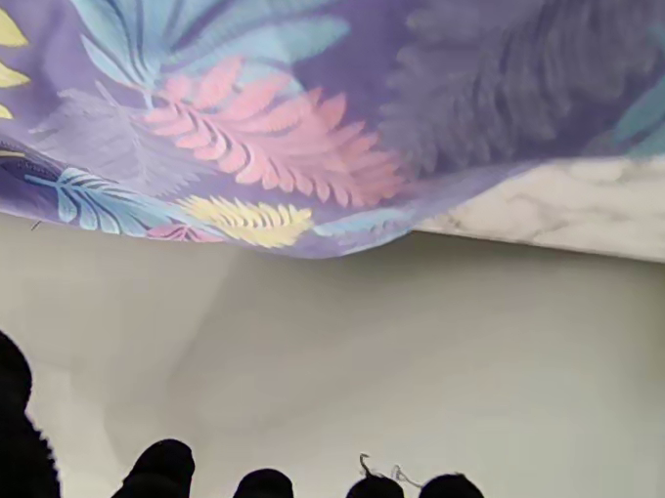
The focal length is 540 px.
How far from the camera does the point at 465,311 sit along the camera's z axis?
571mm

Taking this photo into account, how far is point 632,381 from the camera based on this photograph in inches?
22.17

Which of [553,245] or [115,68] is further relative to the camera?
[553,245]

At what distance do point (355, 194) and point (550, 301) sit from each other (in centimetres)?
43.7

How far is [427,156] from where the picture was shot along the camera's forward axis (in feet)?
0.516

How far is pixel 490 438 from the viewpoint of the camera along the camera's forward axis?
0.556 metres

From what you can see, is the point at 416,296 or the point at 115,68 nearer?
the point at 115,68

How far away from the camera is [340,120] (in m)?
0.145

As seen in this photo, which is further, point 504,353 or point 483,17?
point 504,353

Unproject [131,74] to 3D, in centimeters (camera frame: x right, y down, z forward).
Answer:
(-5.4, -4.7, 13.8)

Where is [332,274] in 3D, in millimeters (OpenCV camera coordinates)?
(-2, 29, 601)

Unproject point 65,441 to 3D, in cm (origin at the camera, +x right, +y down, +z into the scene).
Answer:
(-29.9, 21.8, 54.6)

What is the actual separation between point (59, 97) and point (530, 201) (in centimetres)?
36.6

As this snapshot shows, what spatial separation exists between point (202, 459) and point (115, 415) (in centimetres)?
11.0

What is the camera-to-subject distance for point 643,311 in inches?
22.10

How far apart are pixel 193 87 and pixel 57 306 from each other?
57.6cm

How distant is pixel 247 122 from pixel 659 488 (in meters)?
0.595

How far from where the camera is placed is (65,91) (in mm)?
152

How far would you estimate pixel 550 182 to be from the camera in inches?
15.75

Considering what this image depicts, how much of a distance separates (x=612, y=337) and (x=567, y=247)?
4.03 inches

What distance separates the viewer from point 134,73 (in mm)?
137
